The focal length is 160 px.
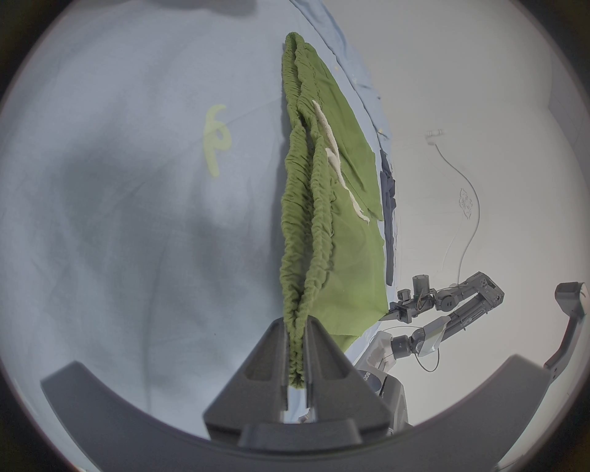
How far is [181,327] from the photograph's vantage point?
6.5 cm

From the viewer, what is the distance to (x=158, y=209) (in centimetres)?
6.1

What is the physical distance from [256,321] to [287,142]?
0.512 feet

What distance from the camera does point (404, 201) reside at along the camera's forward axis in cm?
105.7

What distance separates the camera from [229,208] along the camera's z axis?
0.095m

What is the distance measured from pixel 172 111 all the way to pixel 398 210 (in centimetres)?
133.7

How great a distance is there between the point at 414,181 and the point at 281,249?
4.504 feet

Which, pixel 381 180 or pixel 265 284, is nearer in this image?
pixel 265 284

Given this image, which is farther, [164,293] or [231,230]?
[231,230]

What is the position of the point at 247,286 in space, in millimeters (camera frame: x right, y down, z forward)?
(-32, 34, 103)

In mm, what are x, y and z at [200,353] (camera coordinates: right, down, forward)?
(-54, 67, 70)

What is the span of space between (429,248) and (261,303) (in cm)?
121.5

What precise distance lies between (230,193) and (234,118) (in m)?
0.057

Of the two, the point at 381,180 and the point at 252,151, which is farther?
the point at 381,180

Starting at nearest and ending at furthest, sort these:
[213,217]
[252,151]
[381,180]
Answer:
[213,217]
[252,151]
[381,180]

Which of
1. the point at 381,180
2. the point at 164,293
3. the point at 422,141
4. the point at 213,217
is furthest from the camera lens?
the point at 422,141

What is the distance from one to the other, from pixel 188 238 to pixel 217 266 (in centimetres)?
2.3

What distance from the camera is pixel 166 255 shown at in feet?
0.210

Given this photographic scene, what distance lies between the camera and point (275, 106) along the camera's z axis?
0.413ft

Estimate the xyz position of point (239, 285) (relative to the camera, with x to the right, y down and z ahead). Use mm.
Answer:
(-36, 32, 98)

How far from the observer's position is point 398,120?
120.1 centimetres

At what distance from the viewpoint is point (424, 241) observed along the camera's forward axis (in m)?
0.912

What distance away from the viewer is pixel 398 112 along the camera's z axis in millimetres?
1207
